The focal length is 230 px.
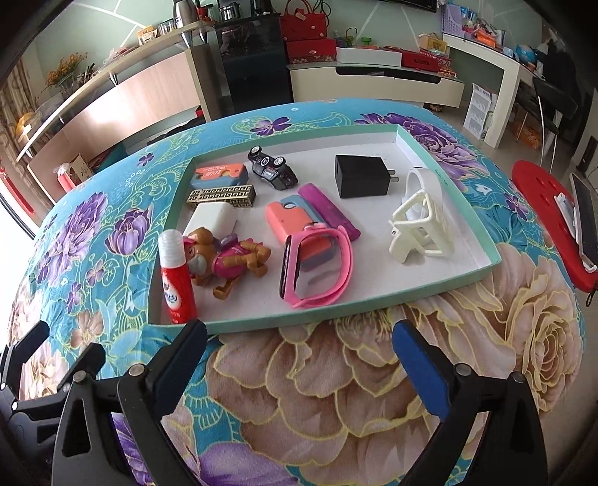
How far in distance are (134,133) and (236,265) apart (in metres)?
1.633

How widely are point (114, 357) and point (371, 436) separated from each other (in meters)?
0.230

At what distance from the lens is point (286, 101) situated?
106.7 cm

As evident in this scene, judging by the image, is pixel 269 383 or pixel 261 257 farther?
pixel 261 257

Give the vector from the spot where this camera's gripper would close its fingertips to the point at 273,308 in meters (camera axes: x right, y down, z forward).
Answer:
(-0.020, 0.002, 0.041)

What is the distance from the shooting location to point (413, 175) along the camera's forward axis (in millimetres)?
189

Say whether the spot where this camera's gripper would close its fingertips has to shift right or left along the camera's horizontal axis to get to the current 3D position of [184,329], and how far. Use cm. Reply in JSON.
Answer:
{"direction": "left", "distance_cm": 5.2}

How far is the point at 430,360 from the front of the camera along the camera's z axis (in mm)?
70

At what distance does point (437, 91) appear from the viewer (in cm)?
105.2

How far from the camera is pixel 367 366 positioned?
0.138 m

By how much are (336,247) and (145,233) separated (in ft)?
0.750

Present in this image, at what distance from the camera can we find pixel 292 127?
31.9 cm

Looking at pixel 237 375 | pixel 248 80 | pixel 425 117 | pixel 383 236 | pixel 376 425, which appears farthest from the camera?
pixel 248 80

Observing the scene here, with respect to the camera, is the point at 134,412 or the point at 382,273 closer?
the point at 134,412

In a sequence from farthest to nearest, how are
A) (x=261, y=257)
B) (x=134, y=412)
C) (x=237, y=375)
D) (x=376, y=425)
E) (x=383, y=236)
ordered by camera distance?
1. (x=383, y=236)
2. (x=261, y=257)
3. (x=237, y=375)
4. (x=376, y=425)
5. (x=134, y=412)

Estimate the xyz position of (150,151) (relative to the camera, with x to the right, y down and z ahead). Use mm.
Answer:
(-289, -207, 347)

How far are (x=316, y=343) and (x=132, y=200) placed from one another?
0.335 m

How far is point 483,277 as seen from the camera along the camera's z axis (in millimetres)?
148

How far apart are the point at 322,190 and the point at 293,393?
0.626 feet

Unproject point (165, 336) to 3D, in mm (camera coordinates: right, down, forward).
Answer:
(-115, 69, 166)

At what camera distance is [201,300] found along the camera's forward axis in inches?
7.08

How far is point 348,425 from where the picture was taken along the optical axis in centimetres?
11.7

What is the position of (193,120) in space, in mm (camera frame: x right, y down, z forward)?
(-630, -828, 1100)

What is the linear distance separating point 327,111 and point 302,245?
302mm

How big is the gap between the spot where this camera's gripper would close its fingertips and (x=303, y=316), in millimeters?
16

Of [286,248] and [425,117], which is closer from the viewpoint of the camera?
[286,248]

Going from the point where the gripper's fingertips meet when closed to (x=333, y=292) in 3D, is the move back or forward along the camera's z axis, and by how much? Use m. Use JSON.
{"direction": "forward", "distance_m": 0.027}
